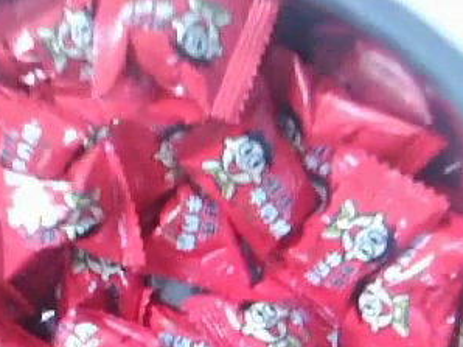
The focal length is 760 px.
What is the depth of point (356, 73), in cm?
18.1
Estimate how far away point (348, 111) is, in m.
0.18
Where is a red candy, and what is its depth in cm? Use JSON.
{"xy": [199, 41], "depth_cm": 16.8}
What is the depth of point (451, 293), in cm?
17.9
